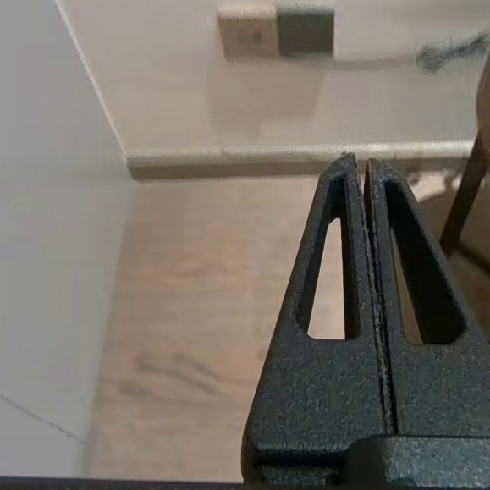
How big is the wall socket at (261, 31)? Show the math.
Physical size ≈ 17.2 cm
Endpoints: (220, 33), (333, 28)
Apparent size = √((333 - 220)² + (33 - 28)²) = 113 px
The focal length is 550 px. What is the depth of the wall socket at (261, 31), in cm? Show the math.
Distance = focal length · physical size / apparent size = 550 · 17.2 / 113 = 83.7 cm
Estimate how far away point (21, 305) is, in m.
0.67
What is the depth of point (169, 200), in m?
1.10
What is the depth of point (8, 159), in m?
0.65
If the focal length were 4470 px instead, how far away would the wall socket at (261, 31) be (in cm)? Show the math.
Distance = focal length · physical size / apparent size = 4470 · 17.2 / 113 = 680.4 cm
